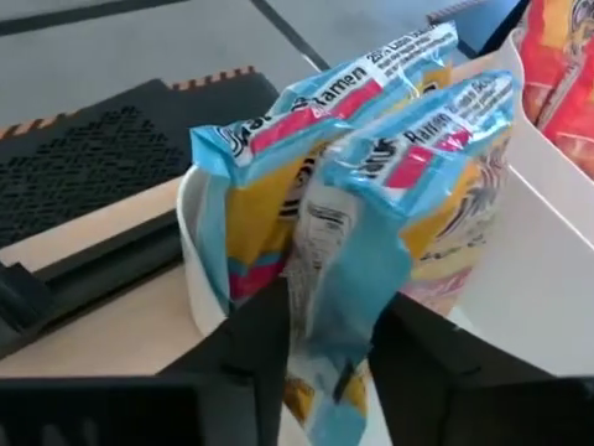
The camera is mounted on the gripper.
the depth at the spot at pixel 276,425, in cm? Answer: 8.1
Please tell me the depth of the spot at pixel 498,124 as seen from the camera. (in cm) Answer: 10.7
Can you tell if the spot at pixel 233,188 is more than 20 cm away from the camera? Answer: No
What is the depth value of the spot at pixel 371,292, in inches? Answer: 3.3
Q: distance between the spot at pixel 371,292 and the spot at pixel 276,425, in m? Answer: 0.033
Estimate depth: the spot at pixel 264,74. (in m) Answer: 1.577
